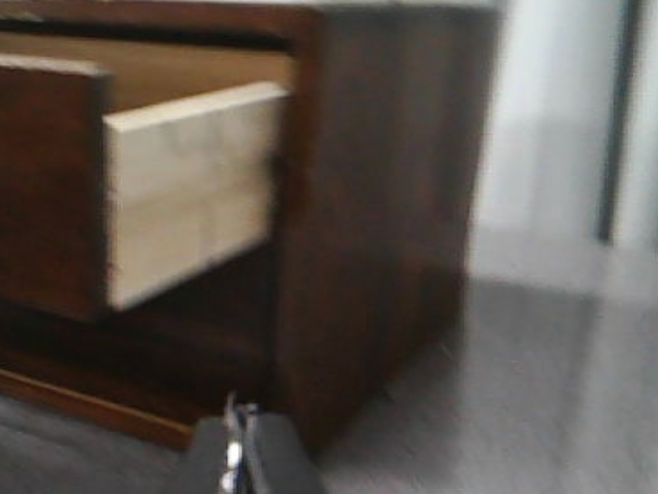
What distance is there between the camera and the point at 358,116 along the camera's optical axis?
376 mm

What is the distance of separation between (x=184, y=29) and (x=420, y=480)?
225mm

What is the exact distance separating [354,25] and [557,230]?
1.759 feet

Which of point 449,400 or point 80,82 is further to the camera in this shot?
point 449,400

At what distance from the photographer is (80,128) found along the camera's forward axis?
0.809ft

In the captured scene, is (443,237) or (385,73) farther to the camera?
(443,237)

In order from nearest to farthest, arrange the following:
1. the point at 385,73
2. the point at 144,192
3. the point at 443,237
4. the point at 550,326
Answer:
the point at 144,192
the point at 385,73
the point at 443,237
the point at 550,326

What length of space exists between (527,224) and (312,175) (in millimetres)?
544

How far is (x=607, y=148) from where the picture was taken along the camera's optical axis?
32.59 inches

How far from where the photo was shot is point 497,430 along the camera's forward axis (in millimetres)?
452

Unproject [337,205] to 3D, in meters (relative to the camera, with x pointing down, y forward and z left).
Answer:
(-0.018, 0.375, -0.003)

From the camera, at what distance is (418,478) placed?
0.403 meters

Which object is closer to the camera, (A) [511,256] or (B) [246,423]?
(B) [246,423]

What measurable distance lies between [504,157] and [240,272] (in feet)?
1.764

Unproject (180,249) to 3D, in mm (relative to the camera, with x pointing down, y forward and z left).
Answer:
(1, 300, 52)

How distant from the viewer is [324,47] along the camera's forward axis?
1.099 ft

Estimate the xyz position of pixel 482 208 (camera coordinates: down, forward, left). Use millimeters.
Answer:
(-38, 872, -150)

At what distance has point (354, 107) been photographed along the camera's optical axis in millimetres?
370

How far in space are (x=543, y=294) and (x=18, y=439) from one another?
40.3cm

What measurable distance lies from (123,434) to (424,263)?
194mm

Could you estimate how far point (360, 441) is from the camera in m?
0.430

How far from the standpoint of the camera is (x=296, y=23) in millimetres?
332

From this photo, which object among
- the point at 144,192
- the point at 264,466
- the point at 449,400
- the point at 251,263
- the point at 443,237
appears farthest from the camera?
the point at 443,237
